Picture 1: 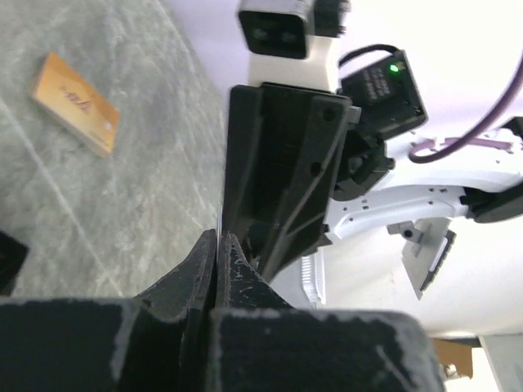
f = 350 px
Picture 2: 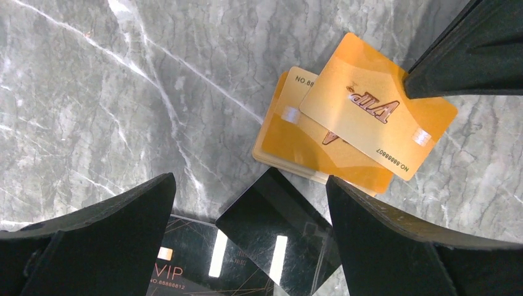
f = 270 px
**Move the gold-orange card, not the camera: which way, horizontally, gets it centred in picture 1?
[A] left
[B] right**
B

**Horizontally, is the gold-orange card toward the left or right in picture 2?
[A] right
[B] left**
A

